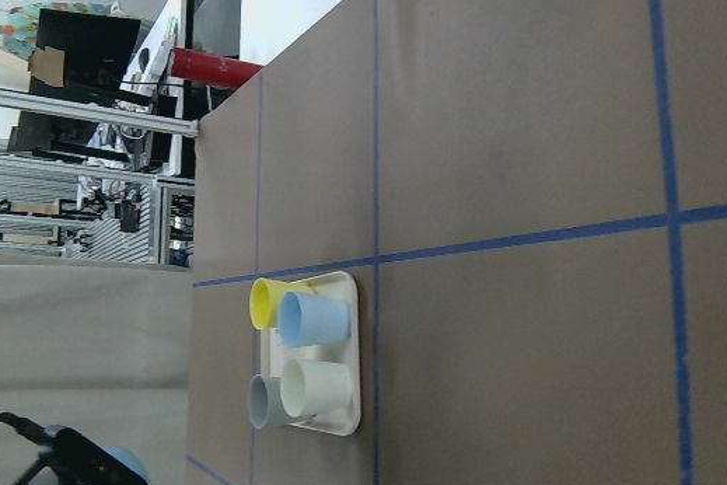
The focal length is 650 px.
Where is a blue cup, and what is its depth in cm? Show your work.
Pixel: (310, 318)
Edge pixels: (279, 319), (349, 319)
Size in the image = 349 - 279 = 70 px
Physical size ≈ 9.6 cm
Distance from the camera = focal length · physical size / size in the image = 650 · 9.6 / 70 = 89.1 cm
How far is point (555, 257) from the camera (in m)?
0.575
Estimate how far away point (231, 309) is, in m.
1.296
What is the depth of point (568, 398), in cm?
55.2
